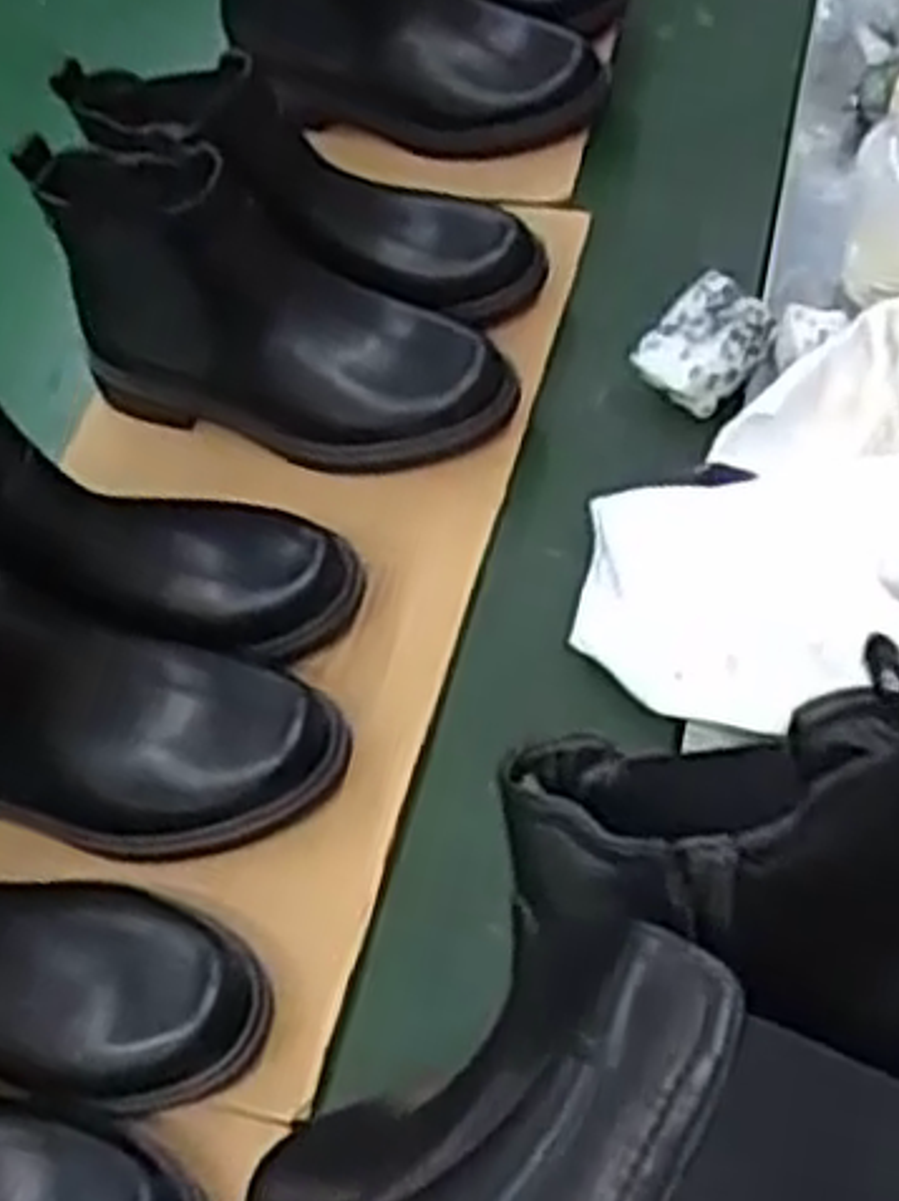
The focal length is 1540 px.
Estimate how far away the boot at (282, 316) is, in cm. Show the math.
Endpoints: (21, 147), (474, 448)
Physical size ≈ 28.3 cm
Size in pixels = √((474 − 21)² + (448 − 147)²) = 544 px
Depth = focal length × physical size / size in pixels = 1540 × 28.3 / 544 = 80.1 cm
